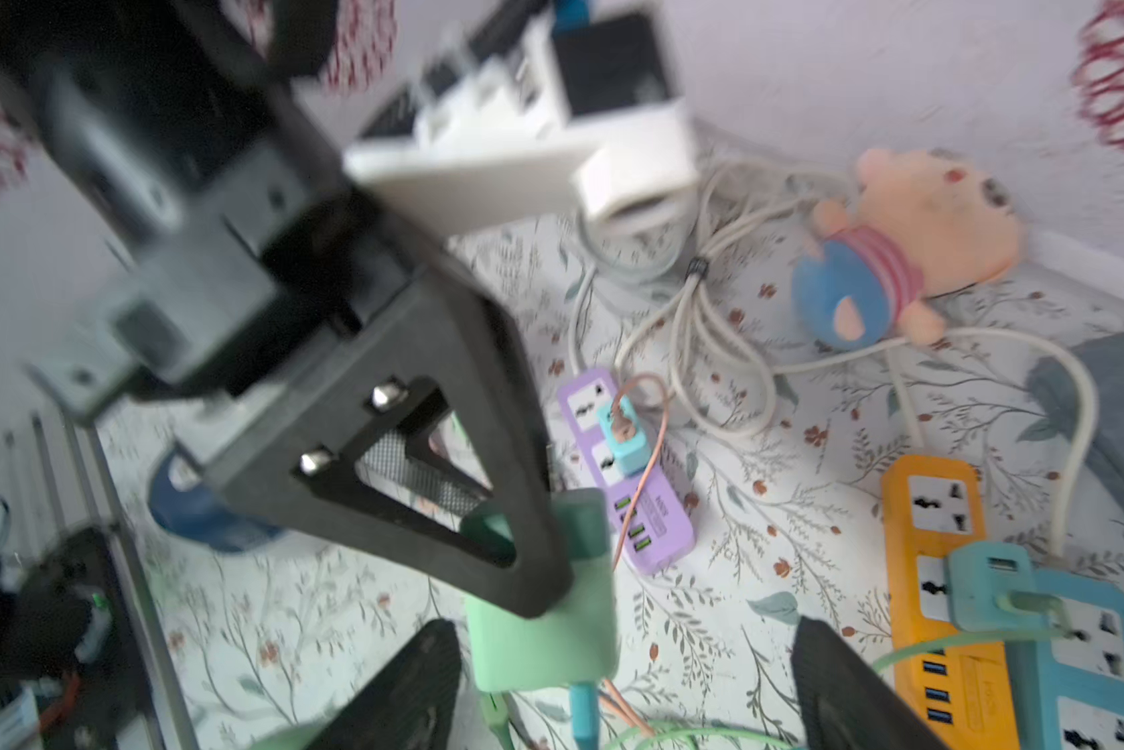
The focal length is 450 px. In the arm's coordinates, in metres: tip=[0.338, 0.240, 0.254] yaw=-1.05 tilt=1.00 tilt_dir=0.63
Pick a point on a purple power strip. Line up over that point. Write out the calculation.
Purple power strip: at (660, 536)
Spot straight below the gripper: (690, 666)
Error right in the image ≈ -0.015 m
Error up in the image ≈ 0.074 m
Image right, in the arm's axes = (cos(yaw), sin(yaw)) = (cos(-1.05), sin(-1.05)) = (0.498, -0.867)
Image up, in the arm's axes = (-sin(yaw), cos(yaw)) = (0.867, 0.498)
Move = error right × image right + error up × image up = -0.015 × (0.498, -0.867) + 0.074 × (0.867, 0.498) = (0.057, 0.050) m
Target = tip + move = (0.338, 0.240) + (0.057, 0.050) = (0.395, 0.290) m
Distance to move = √(0.057² + 0.050²) = 0.076 m
Already lined up (within 0.02 m)? 0.076 ≥ 0.02, so no
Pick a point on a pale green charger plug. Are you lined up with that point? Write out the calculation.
Pale green charger plug: at (553, 650)
Spot straight below the gripper: (690, 666)
Error right in the image ≈ -0.023 m
Error up in the image ≈ 0.000 m
Image right, in the arm's axes = (cos(yaw), sin(yaw)) = (cos(-1.05), sin(-1.05)) = (0.498, -0.867)
Image up, in the arm's axes = (-sin(yaw), cos(yaw)) = (0.867, 0.498)
Move = error right × image right + error up × image up = -0.023 × (0.498, -0.867) + 0.000 × (0.867, 0.498) = (-0.011, 0.020) m
Target = tip + move = (0.338, 0.240) + (-0.011, 0.020) = (0.327, 0.260) m
Distance to move = √((-0.011)² + 0.020²) = 0.023 m
Lined up (within 0.02 m)? 0.023 ≥ 0.02, so no
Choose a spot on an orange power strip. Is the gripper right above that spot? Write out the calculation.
Orange power strip: at (955, 687)
Spot straight below the gripper: (690, 666)
Error right in the image ≈ 0.151 m
Error up in the image ≈ -0.010 m
Image right, in the arm's axes = (cos(yaw), sin(yaw)) = (cos(-1.05), sin(-1.05)) = (0.498, -0.867)
Image up, in the arm's axes = (-sin(yaw), cos(yaw)) = (0.867, 0.498)
Move = error right × image right + error up × image up = 0.151 × (0.498, -0.867) + (-0.010) × (0.867, 0.498) = (0.067, -0.136) m
Target = tip + move = (0.338, 0.240) + (0.067, -0.136) = (0.405, 0.104) m
Distance to move = √(0.067² + (-0.136)²) = 0.152 m
Lined up (within 0.02 m)? 0.152 ≥ 0.02, so no
